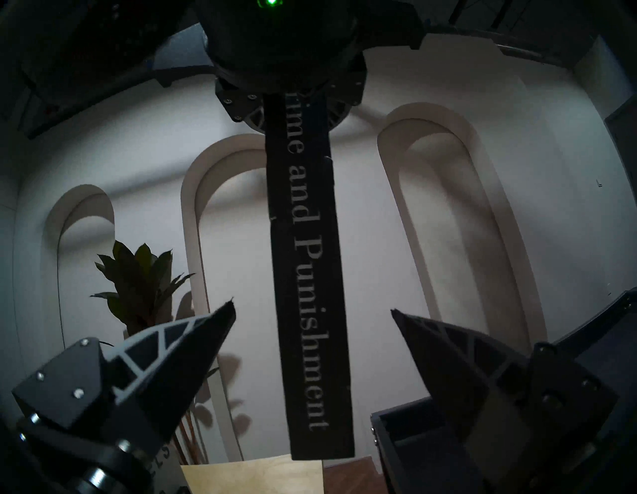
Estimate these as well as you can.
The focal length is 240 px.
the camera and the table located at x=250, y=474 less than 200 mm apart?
no
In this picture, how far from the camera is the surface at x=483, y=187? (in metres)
1.66 m
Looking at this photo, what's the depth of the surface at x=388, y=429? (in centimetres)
33 cm
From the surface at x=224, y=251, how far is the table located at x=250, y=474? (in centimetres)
134 cm
